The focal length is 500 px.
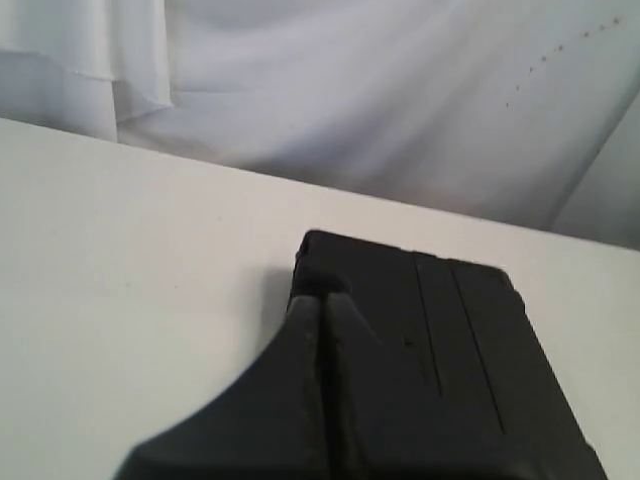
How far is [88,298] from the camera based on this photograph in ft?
1.445

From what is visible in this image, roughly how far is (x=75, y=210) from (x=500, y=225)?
1.826 feet

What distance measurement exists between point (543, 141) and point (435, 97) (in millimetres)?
207

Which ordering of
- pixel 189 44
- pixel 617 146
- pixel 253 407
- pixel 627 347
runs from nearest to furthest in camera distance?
pixel 253 407 → pixel 627 347 → pixel 189 44 → pixel 617 146

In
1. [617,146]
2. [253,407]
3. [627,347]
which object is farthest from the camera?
[617,146]

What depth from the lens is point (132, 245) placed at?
51.5 cm

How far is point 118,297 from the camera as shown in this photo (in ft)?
1.472

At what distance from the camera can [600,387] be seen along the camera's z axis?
18.58 inches

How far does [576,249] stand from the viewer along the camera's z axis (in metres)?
0.705

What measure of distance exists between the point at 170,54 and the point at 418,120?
414 millimetres

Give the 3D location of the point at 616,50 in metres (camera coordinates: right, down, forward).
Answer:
(0.454, -0.291, 0.758)

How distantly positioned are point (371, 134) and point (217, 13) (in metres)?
0.307

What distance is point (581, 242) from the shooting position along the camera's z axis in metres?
0.727

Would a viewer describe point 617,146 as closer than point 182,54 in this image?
No

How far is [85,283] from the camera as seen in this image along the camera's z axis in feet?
1.493

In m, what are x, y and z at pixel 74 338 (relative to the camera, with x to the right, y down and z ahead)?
(-0.195, 0.077, 0.402)

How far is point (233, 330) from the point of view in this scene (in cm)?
44.1

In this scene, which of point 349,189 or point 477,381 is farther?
point 349,189

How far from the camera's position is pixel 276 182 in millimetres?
700

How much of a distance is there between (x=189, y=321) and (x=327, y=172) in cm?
48.3

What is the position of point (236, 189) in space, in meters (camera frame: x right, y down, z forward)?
(-0.111, -0.067, 0.657)

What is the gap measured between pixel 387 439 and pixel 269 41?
77.9cm

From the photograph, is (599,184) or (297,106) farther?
(599,184)
